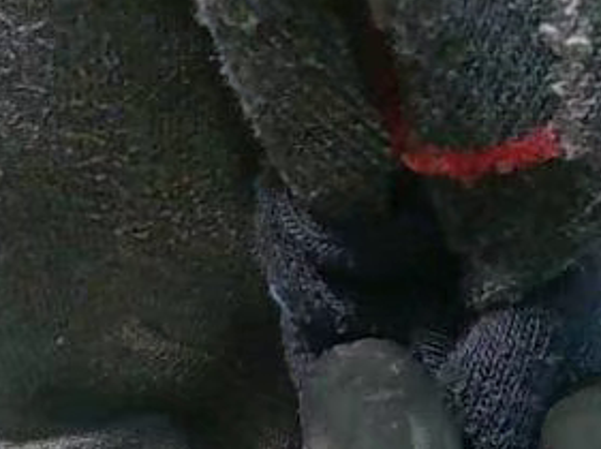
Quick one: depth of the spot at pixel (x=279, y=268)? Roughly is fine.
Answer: 10 cm
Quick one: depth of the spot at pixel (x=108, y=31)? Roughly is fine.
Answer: 9 cm
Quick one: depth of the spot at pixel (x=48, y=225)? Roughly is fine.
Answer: 11 cm
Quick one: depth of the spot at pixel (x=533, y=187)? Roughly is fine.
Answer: 7 cm
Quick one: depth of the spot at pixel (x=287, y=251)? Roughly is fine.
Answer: 10 cm
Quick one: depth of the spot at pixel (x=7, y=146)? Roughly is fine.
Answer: 10 cm
